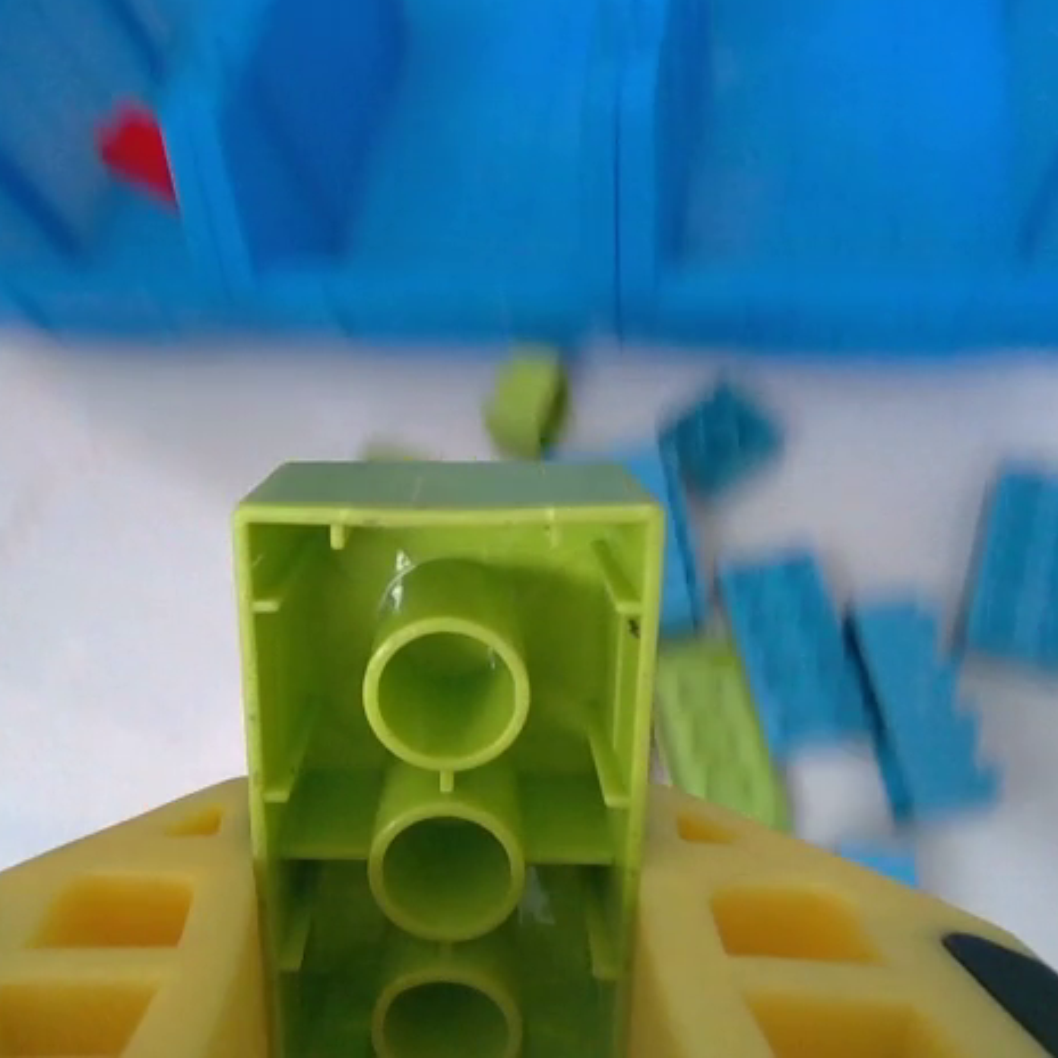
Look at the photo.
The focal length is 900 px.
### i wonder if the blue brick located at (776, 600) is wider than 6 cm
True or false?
false

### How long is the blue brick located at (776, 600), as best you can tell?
6.0 cm

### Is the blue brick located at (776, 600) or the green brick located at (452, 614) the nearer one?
the green brick

